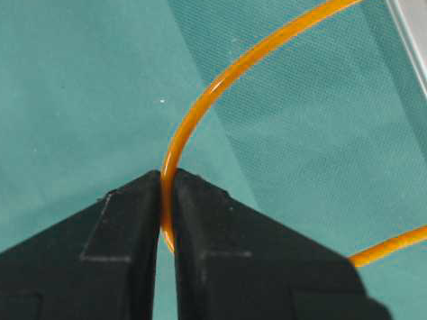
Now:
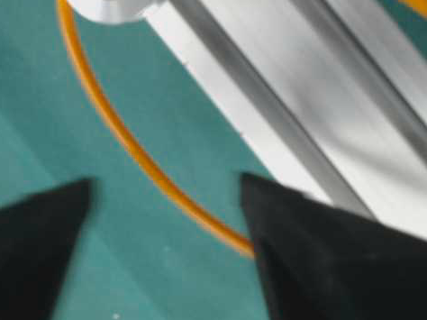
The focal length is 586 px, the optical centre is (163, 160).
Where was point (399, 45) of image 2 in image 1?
out of view
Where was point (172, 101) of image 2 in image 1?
out of view
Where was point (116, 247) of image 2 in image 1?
[184, 11]
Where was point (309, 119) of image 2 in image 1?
out of view
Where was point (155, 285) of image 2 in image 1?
[211, 55]
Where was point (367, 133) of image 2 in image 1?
out of view
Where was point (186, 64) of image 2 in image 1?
out of view
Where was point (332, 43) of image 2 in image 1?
out of view
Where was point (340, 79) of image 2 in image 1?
out of view
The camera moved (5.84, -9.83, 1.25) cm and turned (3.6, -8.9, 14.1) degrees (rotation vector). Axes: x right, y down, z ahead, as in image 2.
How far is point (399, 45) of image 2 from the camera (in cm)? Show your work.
In image 1: out of view, so can't triangulate
Estimated depth ≈ 18.2 cm
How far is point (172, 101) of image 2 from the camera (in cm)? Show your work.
In image 1: out of view, so can't triangulate
Estimated depth ≈ 23.7 cm
